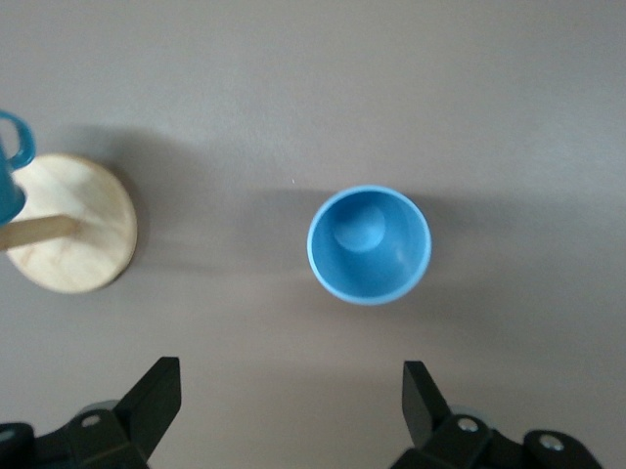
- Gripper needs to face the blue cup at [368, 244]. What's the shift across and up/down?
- right by 0.058 meters, up by 0.040 meters
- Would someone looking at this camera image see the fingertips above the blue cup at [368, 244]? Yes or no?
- no
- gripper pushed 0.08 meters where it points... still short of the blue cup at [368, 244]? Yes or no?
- yes
